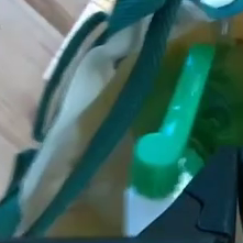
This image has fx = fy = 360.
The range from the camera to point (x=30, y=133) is 32.0 centimeters.
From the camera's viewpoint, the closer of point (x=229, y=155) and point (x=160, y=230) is point (x=160, y=230).
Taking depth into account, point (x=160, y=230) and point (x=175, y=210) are 0.7 centimeters apart.
